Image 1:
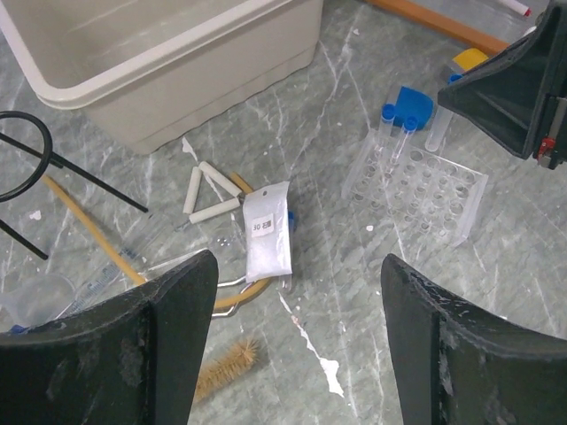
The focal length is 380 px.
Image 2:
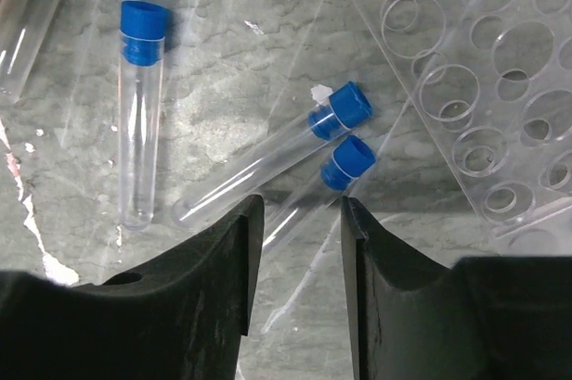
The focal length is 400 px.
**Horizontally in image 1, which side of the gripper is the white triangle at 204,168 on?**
left

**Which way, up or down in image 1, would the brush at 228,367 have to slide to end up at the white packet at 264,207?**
up

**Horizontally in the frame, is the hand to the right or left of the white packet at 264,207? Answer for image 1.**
right

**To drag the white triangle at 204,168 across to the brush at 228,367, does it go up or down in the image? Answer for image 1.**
down

